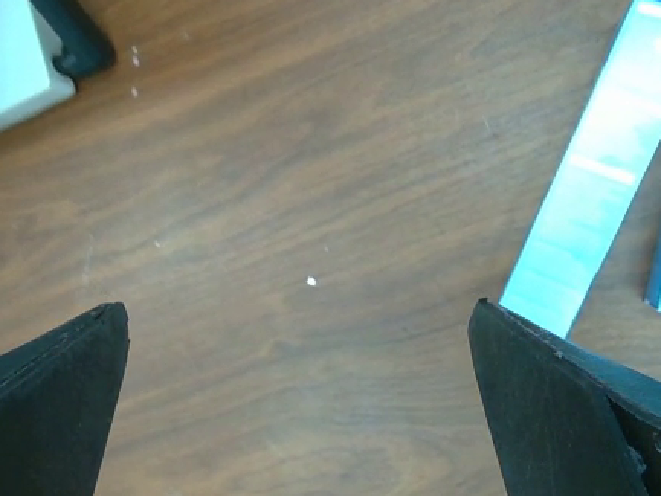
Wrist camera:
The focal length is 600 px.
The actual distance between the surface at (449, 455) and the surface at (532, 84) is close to 20.0 cm.
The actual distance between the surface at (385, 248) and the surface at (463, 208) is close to 4.7 cm.
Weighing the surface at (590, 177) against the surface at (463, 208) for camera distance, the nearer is the surface at (590, 177).
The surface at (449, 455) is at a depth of 33.0 cm.
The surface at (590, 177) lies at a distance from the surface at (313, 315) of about 16.3 cm.
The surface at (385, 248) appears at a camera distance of 33.2 cm.
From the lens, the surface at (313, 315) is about 34.8 cm away.
